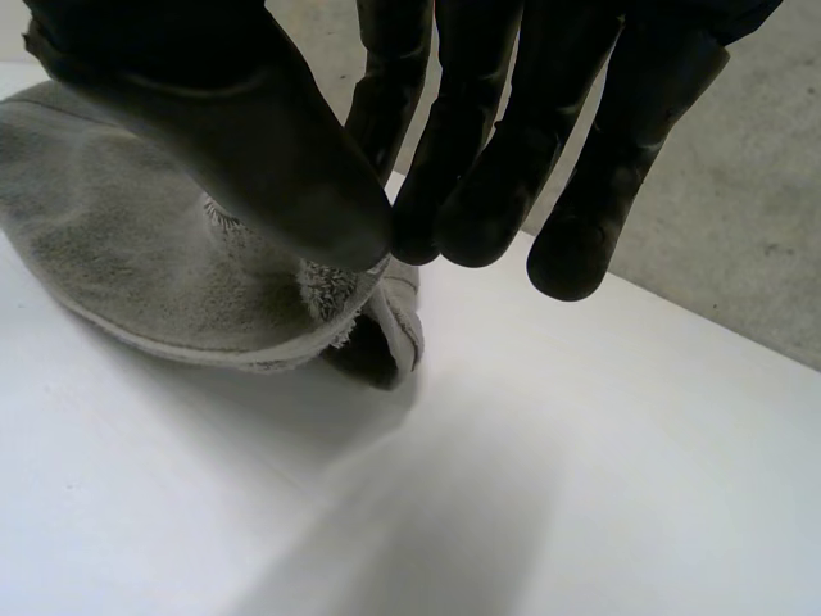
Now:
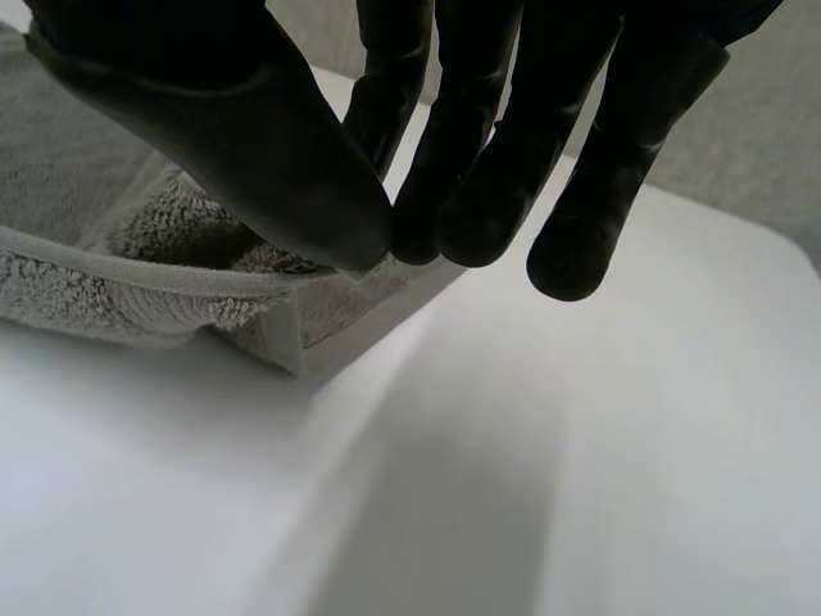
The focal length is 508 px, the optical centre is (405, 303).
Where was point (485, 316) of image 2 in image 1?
[605, 504]
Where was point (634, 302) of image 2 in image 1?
[773, 502]
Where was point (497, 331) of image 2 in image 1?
[620, 528]
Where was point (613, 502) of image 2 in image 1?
out of view
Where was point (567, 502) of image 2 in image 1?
out of view
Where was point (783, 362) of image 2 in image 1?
out of view
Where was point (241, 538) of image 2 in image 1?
out of view
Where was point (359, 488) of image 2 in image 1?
out of view
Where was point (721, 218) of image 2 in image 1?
out of view
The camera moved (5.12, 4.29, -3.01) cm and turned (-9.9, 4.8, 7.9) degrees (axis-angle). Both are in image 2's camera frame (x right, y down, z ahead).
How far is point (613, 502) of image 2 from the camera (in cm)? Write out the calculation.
Same point in image 1: out of view, so can't triangulate
Depth: about 27.3 cm
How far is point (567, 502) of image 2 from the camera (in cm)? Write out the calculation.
Same point in image 1: out of view, so can't triangulate
Depth: about 26.7 cm
